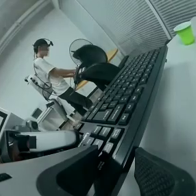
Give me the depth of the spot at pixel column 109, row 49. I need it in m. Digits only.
1.92
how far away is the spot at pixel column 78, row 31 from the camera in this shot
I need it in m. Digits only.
2.39
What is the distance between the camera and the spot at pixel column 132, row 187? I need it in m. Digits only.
0.15
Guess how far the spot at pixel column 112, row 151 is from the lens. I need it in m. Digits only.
0.10
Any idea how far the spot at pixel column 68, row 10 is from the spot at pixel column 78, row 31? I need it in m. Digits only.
0.60
